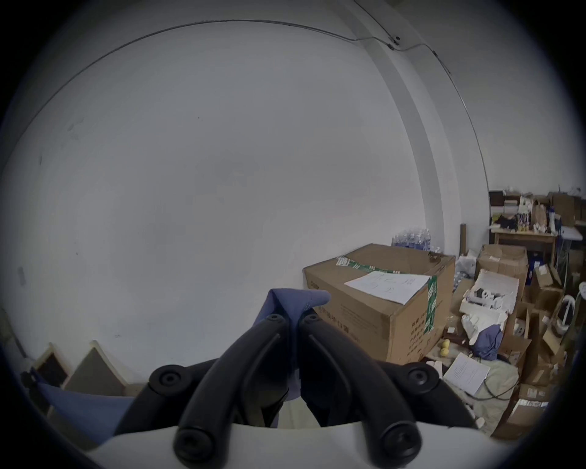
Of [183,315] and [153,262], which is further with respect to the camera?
[183,315]

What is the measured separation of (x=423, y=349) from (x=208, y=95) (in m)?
1.716

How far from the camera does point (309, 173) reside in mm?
955

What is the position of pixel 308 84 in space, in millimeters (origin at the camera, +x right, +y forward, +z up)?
(110, 930, 1069)

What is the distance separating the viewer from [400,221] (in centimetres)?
131.6

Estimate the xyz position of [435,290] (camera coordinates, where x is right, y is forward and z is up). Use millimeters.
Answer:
(549, 500, -215)

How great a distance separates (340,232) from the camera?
105.3cm

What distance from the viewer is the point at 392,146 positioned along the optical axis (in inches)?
50.12

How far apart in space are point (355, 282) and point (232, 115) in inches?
40.89

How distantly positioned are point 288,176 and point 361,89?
121.6 centimetres

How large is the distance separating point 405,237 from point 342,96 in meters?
1.237

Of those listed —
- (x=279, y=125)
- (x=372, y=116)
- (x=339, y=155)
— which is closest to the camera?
(x=279, y=125)

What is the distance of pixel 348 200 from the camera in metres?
1.069

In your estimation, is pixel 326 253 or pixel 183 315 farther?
pixel 326 253

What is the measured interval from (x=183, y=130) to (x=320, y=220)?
3.014 ft

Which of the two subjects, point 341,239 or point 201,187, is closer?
point 201,187

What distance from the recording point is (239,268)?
0.840 meters

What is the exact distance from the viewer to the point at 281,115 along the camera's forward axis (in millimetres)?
877

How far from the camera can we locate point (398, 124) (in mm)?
1347

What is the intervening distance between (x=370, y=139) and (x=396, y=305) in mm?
1236

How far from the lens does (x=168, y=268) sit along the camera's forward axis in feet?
2.310

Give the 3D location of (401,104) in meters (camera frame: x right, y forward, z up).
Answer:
(1.179, 1.290, 1.411)

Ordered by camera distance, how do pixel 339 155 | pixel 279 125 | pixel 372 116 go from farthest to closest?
pixel 372 116
pixel 339 155
pixel 279 125
